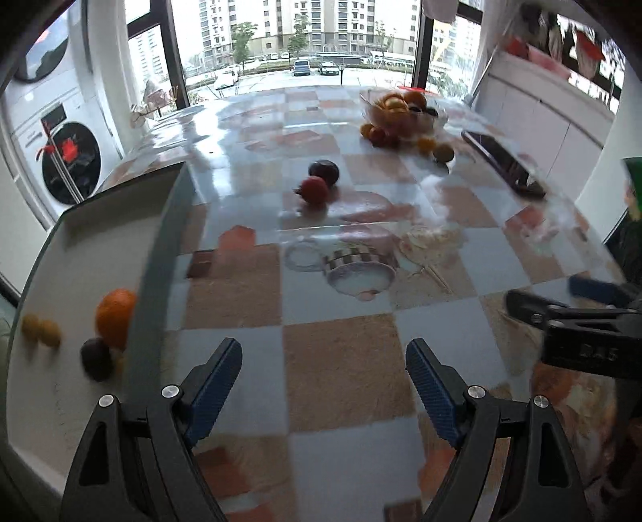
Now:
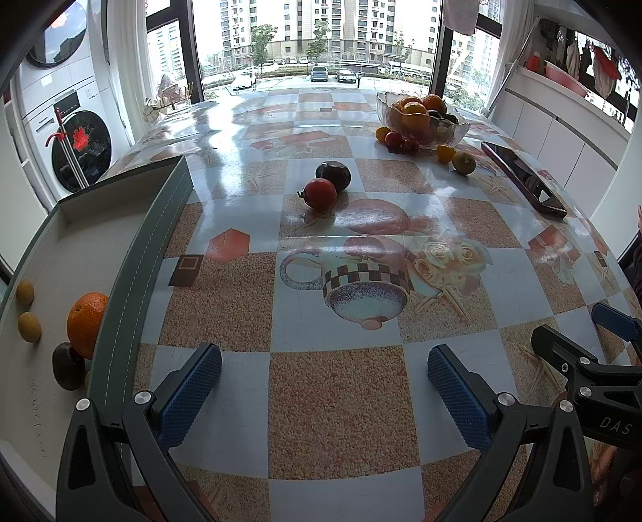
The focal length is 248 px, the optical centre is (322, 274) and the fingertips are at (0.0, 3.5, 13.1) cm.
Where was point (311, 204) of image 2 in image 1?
[307, 199]
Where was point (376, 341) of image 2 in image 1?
[371, 310]
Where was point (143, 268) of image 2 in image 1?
[162, 265]
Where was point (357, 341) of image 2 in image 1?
[355, 311]
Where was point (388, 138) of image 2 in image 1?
[372, 134]
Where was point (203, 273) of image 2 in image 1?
[215, 265]
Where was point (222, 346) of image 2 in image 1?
[240, 324]
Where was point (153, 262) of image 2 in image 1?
[169, 259]
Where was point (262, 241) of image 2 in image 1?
[266, 234]
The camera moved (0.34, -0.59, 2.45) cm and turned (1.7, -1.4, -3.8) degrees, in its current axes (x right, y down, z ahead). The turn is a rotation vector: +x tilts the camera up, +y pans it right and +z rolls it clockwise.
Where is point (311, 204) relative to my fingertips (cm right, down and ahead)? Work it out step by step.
Same point in image 1: (307, 199)
Lens distortion: small
Corrected for the turn = (307, 199) rotated by (-1.7, 1.4, 3.8) degrees = (318, 206)
Shift in x = 318 - 311 = 7 px, too small to triangulate
Depth by eye: about 16.8 cm
Right of the camera: about -0.8 cm
Down from the camera: about -4.9 cm
From the fingertips = (right, down, depth) - fingertips = (-0.8, -4.9, 16.8) - (0.0, 3.5, 13.1) = (-0.8, -8.4, 3.7) cm
Between the fingers? no
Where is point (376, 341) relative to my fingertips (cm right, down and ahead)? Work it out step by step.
Same point in image 1: (371, 310)
Lens distortion: too large to triangulate
Depth by eye: about 11.8 cm
Right of the camera: about 2.7 cm
Down from the camera: about 3.3 cm
From the fingertips = (right, down, depth) - fingertips = (2.7, 3.3, 11.8) - (0.0, 3.5, 13.1) = (2.7, -0.2, -1.3) cm
Between the fingers? maybe
